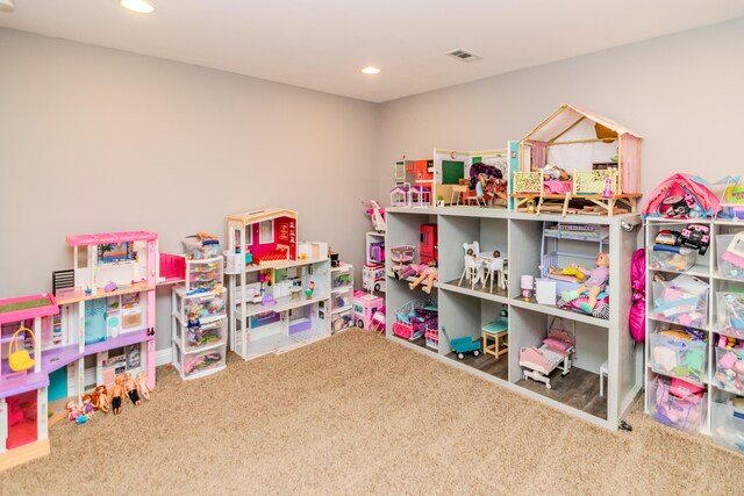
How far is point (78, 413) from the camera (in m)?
2.496
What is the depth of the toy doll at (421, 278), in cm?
343.8
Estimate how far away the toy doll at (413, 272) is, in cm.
362.3
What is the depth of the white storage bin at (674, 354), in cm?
237.3
